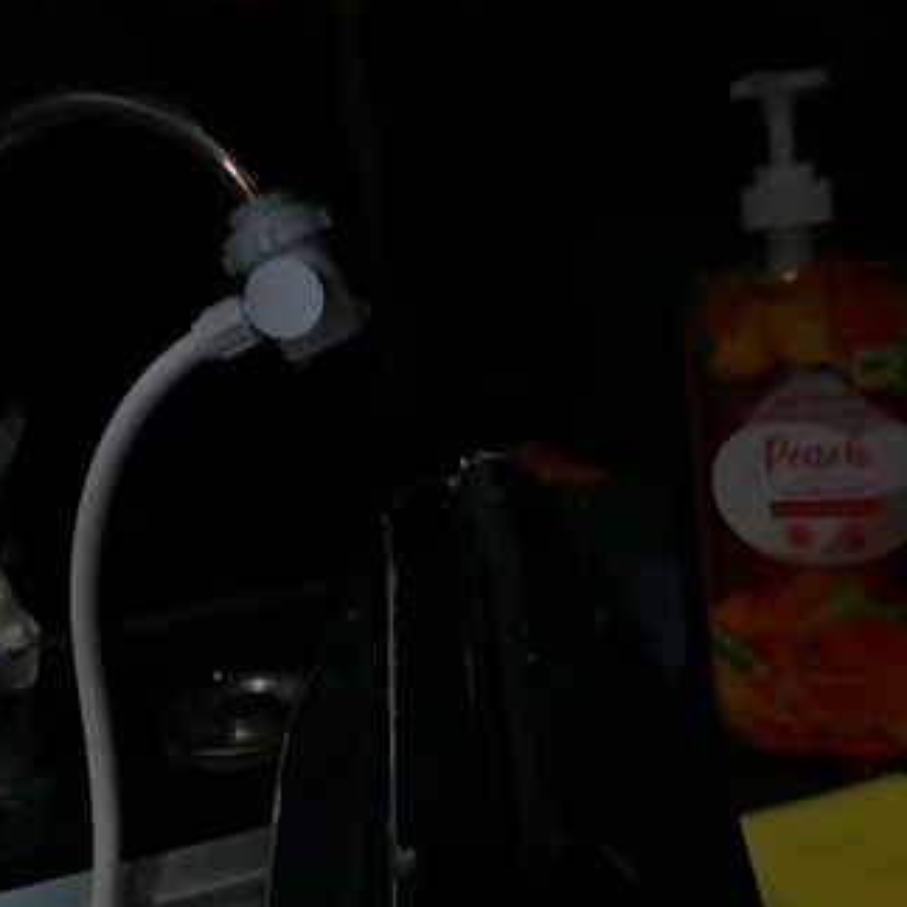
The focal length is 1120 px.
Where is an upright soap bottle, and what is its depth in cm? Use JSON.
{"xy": [815, 490], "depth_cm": 43.3}
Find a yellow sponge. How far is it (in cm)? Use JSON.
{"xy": [905, 885], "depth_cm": 33.2}
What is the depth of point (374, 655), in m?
0.077
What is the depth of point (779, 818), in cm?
37.0
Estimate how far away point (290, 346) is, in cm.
40.6
